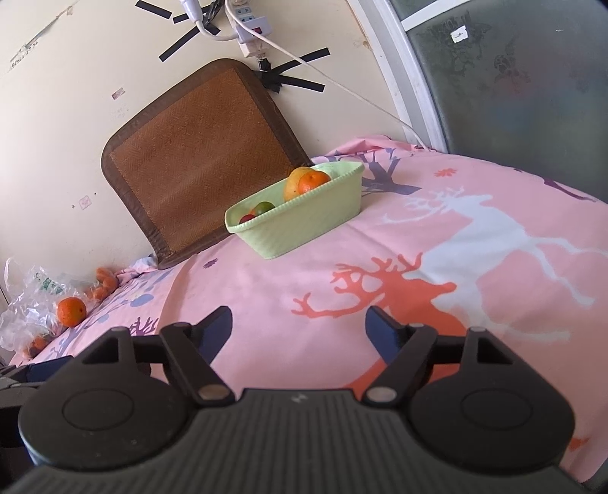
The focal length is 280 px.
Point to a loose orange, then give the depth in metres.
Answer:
(72, 311), 0.435 metres

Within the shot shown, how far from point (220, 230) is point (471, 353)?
511 millimetres

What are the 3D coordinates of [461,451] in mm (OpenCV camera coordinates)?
(30, 38, 35)

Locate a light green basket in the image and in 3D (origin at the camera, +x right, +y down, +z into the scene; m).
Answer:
(304, 228), at (0.009, -0.016, 0.312)

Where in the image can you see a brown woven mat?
(197, 159)

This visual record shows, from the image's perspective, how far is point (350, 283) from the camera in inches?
8.55

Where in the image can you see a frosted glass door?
(513, 76)

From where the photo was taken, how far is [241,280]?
0.995ft

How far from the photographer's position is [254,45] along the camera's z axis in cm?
46.4

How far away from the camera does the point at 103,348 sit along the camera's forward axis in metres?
0.067

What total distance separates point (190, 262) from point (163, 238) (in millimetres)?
192

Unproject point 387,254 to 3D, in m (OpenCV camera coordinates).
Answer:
(0.076, 0.009, 0.231)

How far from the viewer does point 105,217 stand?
0.559 metres

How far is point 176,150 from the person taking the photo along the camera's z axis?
1.738 feet

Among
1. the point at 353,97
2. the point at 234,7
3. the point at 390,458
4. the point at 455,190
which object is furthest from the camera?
the point at 353,97

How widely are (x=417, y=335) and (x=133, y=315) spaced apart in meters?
0.390

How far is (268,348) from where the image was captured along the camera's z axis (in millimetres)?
195

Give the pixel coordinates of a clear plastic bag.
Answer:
[26,307]

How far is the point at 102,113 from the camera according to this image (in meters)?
0.478

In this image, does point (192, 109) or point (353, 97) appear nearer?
point (192, 109)

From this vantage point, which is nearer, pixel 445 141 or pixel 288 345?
pixel 288 345

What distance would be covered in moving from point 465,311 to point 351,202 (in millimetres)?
199

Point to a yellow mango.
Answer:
(292, 184)
